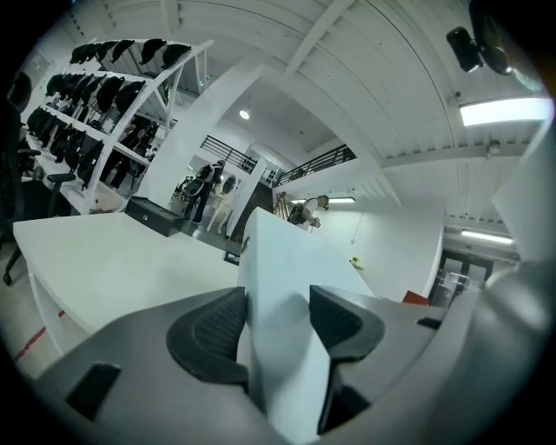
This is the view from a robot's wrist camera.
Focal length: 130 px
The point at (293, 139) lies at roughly 22.2 feet from the camera.
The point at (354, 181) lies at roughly 9.3 feet from the camera.
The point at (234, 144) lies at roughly 20.6 feet from the camera.
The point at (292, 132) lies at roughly 20.7 feet from the camera.
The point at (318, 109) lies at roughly 4.8 feet from the camera.
